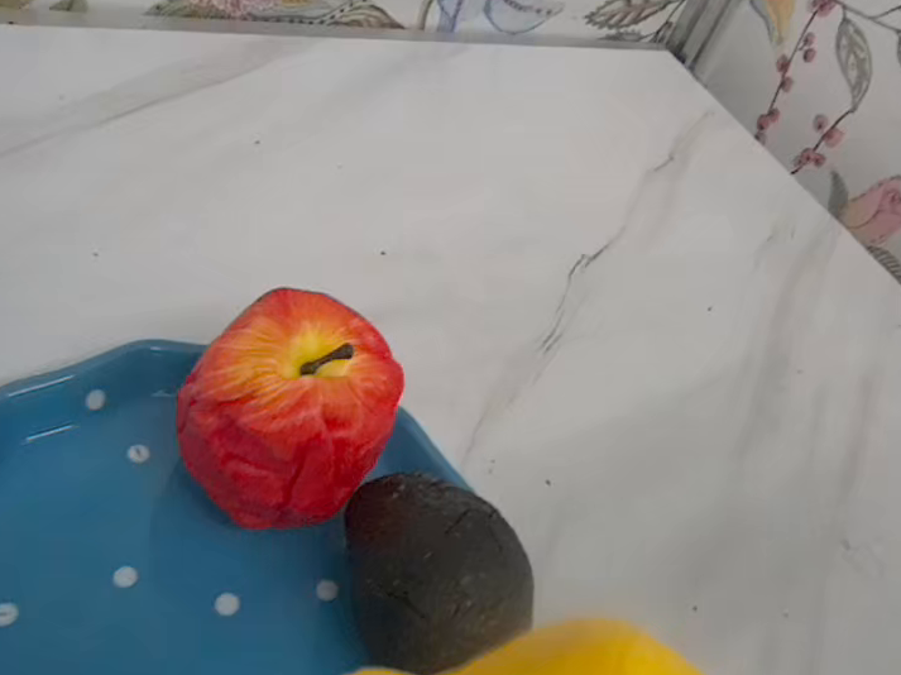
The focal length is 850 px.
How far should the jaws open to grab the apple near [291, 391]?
Looks like 64 millimetres.
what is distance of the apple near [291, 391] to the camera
It's roughly 263 millimetres from the lens.
